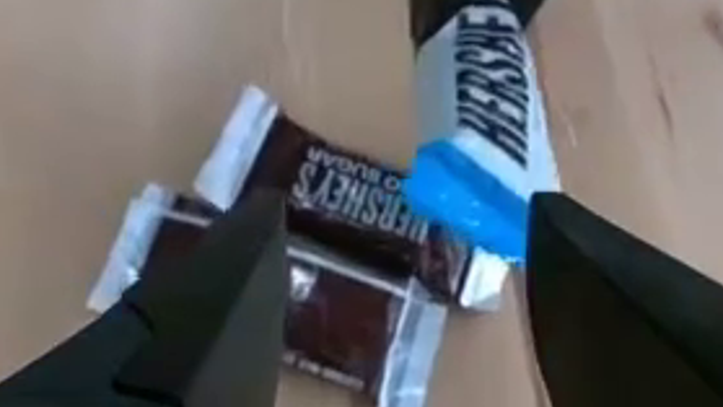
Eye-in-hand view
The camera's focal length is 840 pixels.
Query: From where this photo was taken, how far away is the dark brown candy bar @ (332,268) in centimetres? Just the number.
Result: 19.5
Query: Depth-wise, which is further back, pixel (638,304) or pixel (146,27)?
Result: pixel (146,27)
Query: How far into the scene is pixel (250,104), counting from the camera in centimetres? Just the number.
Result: 20.9
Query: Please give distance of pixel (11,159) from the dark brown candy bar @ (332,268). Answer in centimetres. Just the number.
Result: 8.2
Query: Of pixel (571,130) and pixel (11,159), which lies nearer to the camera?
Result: pixel (11,159)
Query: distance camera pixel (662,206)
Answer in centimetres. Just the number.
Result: 23.0
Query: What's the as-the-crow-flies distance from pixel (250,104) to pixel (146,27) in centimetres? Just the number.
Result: 4.1
